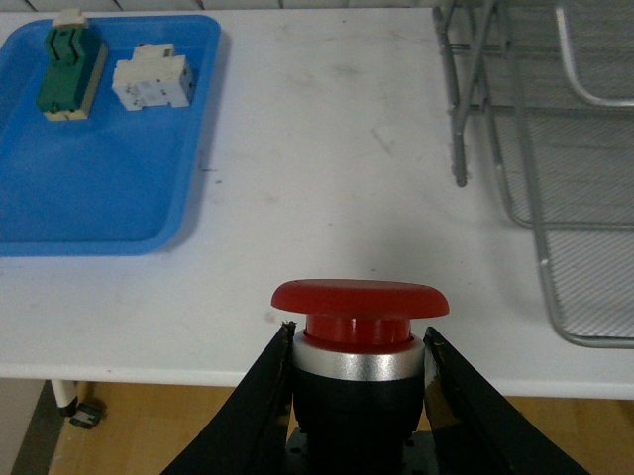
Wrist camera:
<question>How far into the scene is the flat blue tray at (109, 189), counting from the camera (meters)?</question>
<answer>0.422</answer>
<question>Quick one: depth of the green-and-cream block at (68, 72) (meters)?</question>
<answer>0.465</answer>
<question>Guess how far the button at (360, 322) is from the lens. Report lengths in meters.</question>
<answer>0.082</answer>
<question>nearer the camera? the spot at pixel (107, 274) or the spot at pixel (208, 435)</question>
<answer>spot at pixel (208, 435)</answer>
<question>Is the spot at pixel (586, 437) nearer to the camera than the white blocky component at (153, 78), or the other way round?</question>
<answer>white blocky component at (153, 78)</answer>
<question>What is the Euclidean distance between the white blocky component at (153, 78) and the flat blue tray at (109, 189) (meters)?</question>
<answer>0.134</answer>
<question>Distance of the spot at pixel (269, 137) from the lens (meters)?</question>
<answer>0.440</answer>
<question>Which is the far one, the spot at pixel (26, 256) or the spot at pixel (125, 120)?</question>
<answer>spot at pixel (125, 120)</answer>
